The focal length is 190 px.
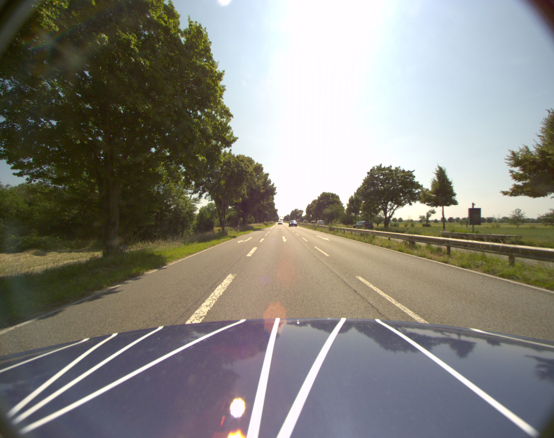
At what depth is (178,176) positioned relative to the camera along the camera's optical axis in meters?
13.2

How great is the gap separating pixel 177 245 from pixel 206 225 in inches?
891

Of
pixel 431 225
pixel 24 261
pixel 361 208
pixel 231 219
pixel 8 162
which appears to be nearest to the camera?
pixel 8 162

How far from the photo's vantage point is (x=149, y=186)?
362 inches

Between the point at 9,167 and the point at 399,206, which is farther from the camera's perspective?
the point at 399,206

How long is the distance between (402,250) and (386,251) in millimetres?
980

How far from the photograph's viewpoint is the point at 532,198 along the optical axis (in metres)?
16.6

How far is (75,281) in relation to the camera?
5847mm

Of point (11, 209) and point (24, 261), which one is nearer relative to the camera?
point (24, 261)

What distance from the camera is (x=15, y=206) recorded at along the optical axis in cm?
2147

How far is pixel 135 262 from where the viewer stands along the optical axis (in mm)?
7641

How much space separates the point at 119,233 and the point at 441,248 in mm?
13646

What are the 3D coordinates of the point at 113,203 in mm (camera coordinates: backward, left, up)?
(-8572, 7248, 792)

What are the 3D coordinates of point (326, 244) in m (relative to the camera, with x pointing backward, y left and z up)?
(-12.55, -3.12, -1.53)

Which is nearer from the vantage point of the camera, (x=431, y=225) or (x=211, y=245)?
(x=211, y=245)

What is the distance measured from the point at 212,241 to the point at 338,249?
35.7ft

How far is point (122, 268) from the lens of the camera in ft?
23.2

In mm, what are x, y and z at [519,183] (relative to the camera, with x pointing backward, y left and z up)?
(-16163, -20085, 3140)

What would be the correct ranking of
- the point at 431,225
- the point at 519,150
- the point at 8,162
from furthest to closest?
1. the point at 431,225
2. the point at 519,150
3. the point at 8,162

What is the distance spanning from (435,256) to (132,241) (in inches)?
539

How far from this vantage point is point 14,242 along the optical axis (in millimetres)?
18058

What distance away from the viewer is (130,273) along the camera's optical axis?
615cm

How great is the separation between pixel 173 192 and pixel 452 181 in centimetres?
3442
